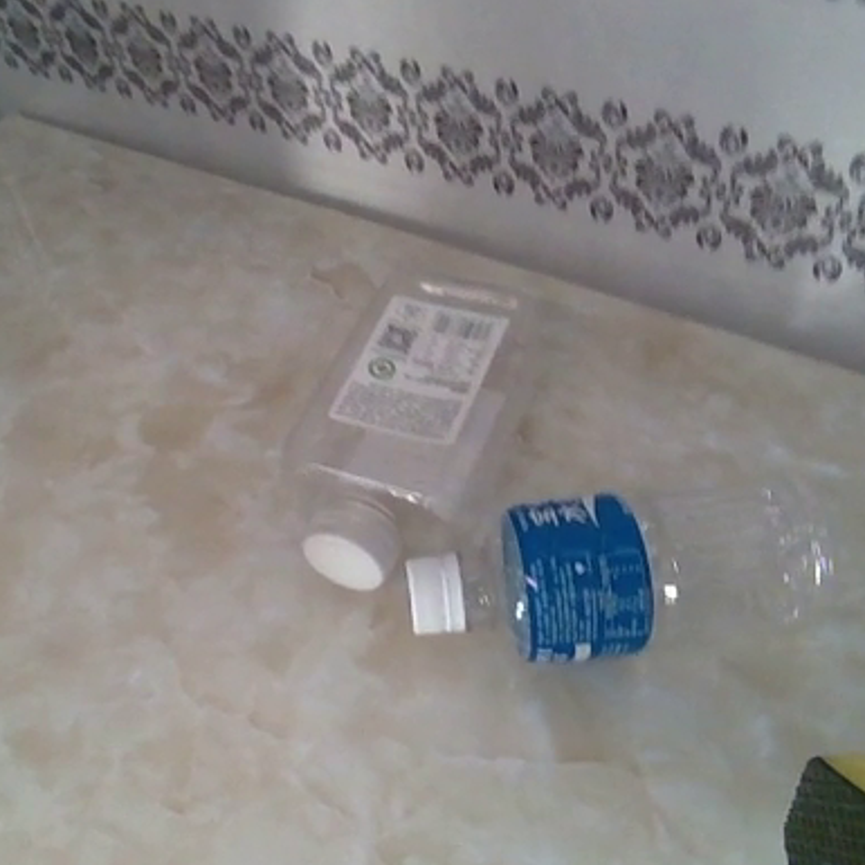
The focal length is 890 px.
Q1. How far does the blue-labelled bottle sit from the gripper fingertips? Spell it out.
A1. Two hundred forty-four millimetres

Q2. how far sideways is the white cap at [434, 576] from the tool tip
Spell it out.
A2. Thirty millimetres to the right

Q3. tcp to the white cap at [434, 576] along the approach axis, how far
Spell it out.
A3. Two hundred twenty-four millimetres

